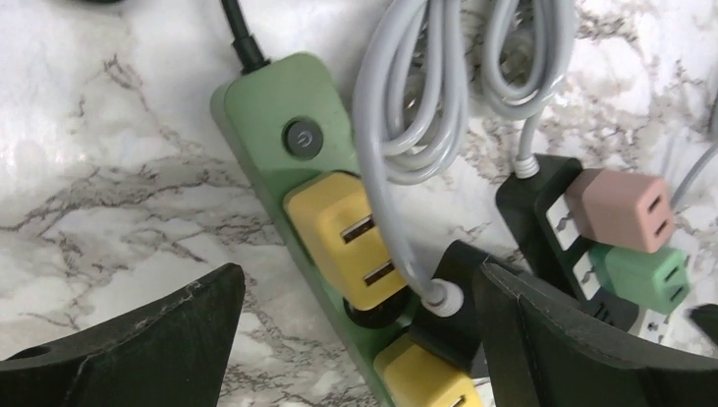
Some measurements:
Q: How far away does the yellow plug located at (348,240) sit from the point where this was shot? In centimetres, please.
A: 14cm.
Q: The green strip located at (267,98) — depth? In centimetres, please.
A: 17cm.
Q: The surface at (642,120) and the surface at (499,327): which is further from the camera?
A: The surface at (642,120).
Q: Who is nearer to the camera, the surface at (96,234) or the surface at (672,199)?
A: The surface at (96,234).
